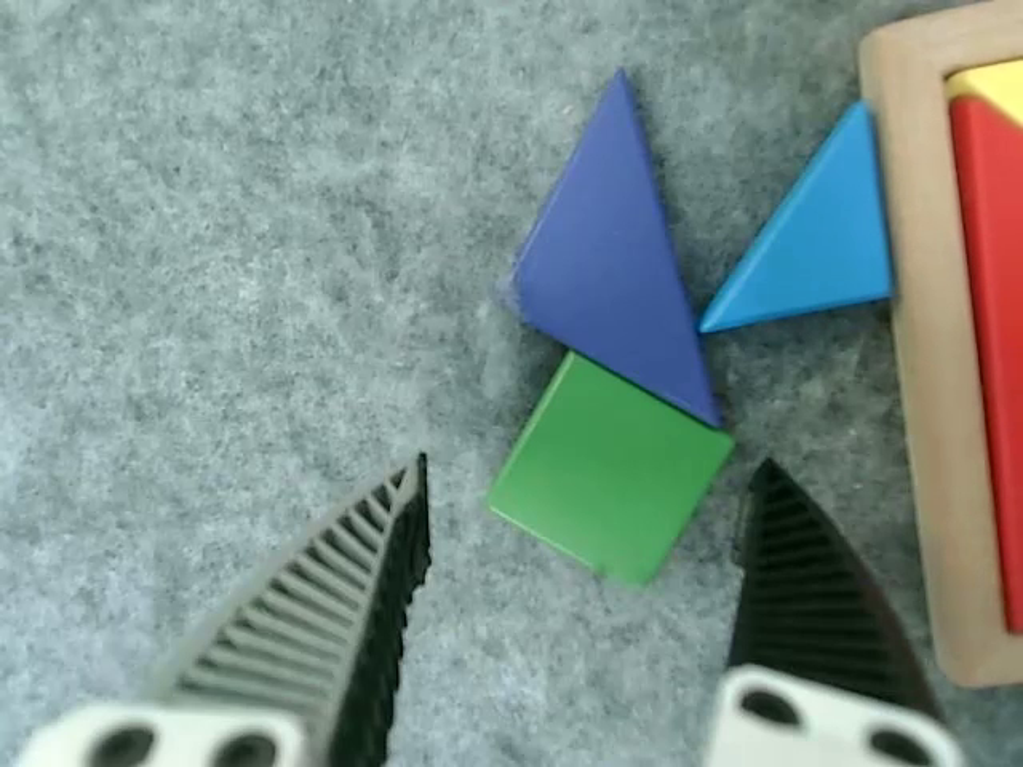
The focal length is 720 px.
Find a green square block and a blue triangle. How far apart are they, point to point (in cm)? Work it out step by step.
Green square block: at (609, 470), depth ≈ 13.4 cm
Blue triangle: at (819, 256), depth ≈ 12.8 cm
Difference in the image plane ≈ 5.3 cm
Depth difference = 13.4 - 12.8 = 0.6 cm
Distance = √(difference in the image plane² + depth difference²) = √(5.3² + 0.6²) = 5.3 cm
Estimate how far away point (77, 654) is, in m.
0.16
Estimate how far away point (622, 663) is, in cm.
15.0
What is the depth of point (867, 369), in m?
0.14
